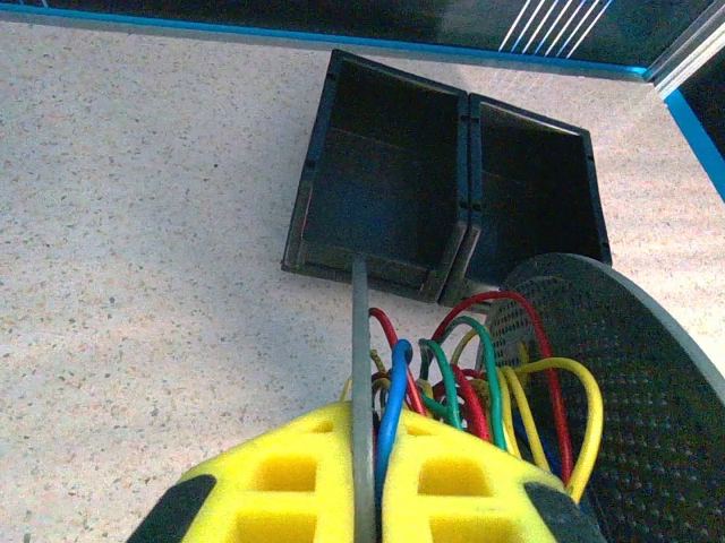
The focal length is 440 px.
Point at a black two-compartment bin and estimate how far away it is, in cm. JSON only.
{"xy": [383, 180], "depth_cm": 40.6}
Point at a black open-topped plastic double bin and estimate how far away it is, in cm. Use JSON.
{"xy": [432, 180], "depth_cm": 38.5}
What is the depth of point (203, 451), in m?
0.278
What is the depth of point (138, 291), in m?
0.309
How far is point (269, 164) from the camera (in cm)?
38.5
